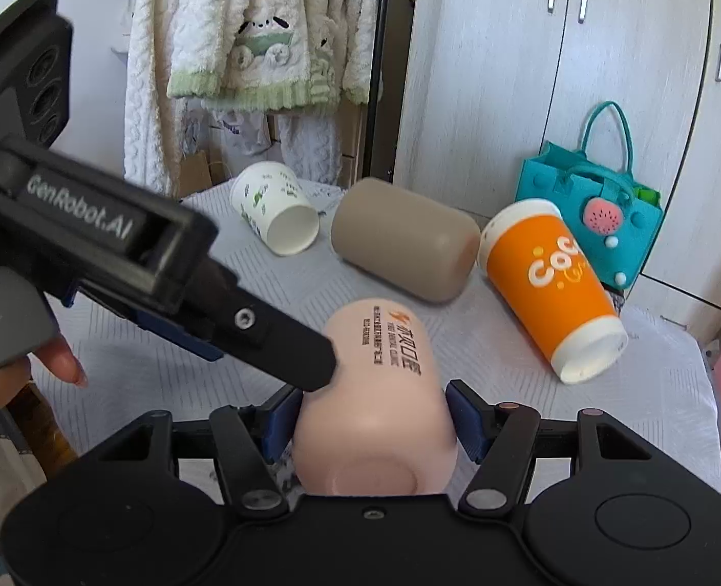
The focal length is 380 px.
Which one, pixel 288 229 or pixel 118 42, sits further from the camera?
pixel 118 42

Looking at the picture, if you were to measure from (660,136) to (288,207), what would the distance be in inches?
33.11

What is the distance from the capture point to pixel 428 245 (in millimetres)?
273

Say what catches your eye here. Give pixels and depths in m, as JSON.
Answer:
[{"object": "pink cup", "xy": [378, 407], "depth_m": 0.101}]

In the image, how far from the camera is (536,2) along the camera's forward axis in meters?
0.591

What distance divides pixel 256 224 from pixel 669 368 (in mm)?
403

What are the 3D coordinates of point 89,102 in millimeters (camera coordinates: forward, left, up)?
(973, 963, 681)

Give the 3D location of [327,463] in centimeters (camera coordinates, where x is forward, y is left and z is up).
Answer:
(9.9, 0.9, -4.8)

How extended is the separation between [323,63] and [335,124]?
27.6cm

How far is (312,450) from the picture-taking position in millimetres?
101

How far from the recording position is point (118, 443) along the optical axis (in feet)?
0.226

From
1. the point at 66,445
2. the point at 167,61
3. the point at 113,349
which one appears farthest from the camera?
the point at 167,61

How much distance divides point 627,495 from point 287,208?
305 mm

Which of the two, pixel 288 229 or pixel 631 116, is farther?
pixel 631 116

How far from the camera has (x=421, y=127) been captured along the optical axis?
877 millimetres

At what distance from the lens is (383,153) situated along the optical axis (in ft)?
3.569

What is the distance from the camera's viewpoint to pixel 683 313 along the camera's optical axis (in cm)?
76.6

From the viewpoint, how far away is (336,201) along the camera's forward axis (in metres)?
0.439
